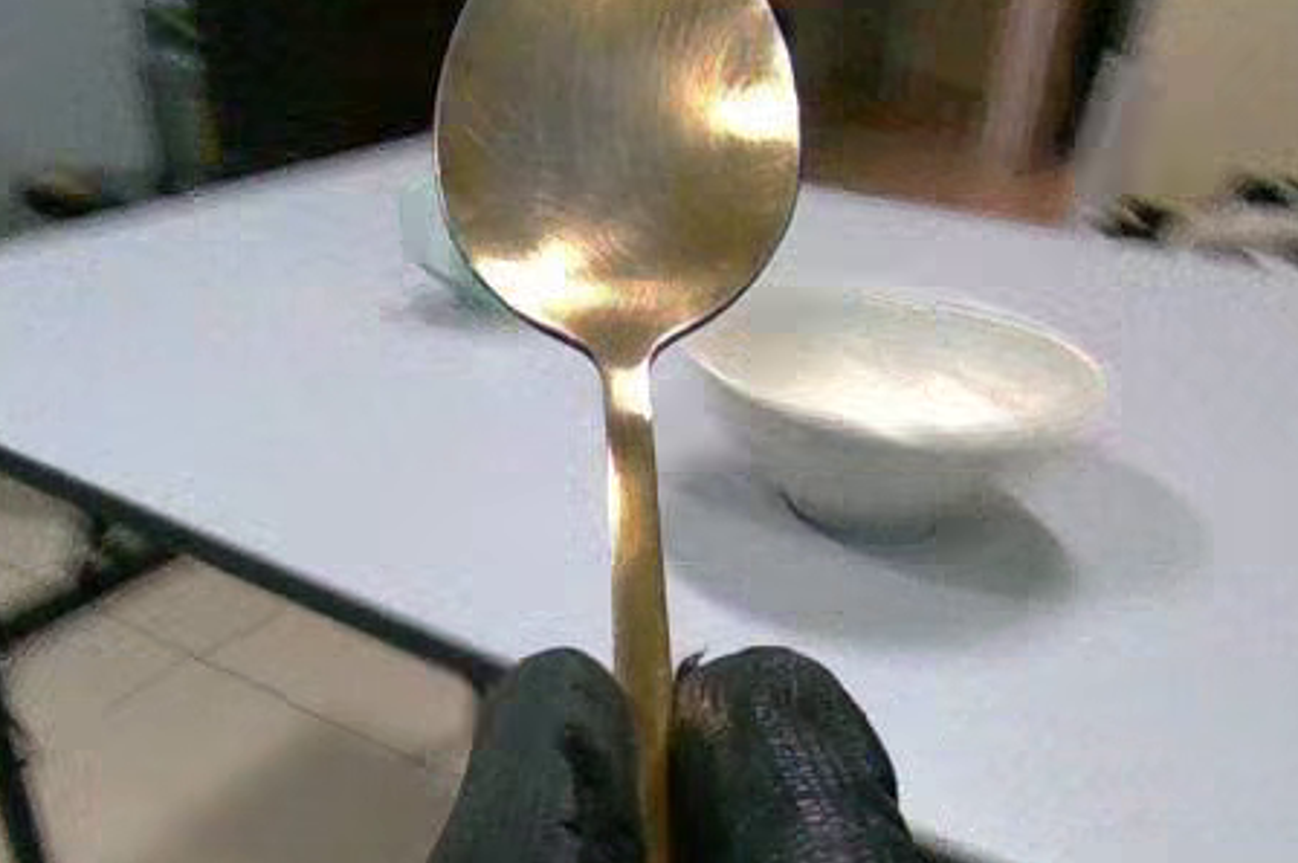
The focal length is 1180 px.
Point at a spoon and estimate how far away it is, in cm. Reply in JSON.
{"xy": [618, 91], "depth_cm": 12.6}
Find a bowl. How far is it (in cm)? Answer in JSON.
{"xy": [876, 401], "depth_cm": 45.1}
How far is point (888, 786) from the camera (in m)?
0.078
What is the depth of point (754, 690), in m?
0.085
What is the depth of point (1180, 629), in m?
0.371
